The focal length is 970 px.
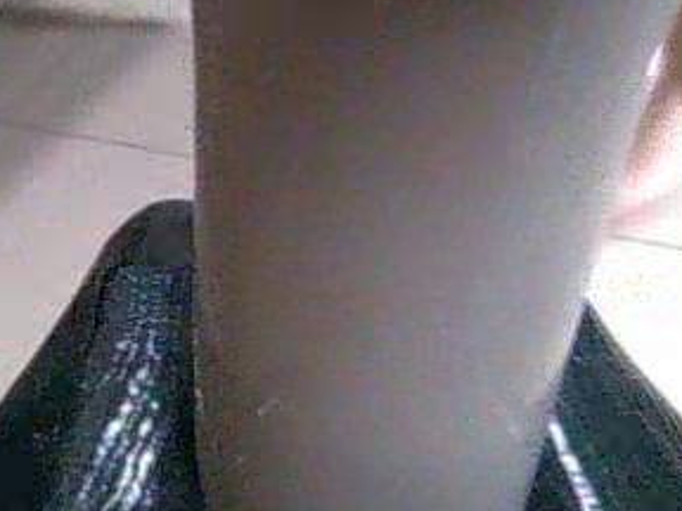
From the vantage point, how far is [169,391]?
61 millimetres

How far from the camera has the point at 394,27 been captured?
53 millimetres

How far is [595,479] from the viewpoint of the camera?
6.0 centimetres

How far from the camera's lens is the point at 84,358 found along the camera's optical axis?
0.208 ft

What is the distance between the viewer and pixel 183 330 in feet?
0.212

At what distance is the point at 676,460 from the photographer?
63 millimetres

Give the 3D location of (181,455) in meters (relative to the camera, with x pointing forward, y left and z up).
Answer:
(0.059, 0.010, -0.012)

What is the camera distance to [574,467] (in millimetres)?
60

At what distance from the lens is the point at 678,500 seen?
6.1cm

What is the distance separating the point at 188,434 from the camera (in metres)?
0.061
